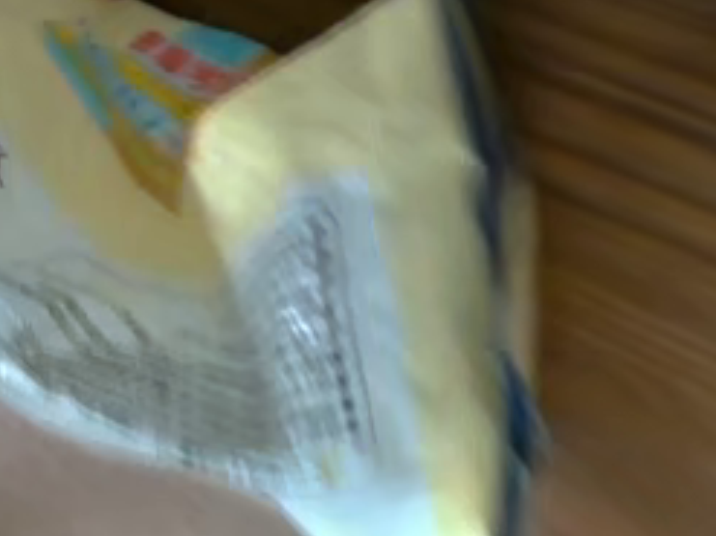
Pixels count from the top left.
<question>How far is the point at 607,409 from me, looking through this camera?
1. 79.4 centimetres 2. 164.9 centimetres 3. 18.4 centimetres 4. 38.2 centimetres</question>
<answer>3</answer>
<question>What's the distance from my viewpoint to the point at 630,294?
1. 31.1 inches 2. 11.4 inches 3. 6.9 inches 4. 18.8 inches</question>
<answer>3</answer>
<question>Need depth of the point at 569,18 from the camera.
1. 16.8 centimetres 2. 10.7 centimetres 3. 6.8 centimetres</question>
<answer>1</answer>
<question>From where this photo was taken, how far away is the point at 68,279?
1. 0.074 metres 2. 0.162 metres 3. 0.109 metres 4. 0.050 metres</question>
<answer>2</answer>
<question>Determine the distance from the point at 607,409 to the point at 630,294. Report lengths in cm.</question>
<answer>2.5 centimetres</answer>
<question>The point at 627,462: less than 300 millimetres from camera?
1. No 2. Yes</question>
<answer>2</answer>
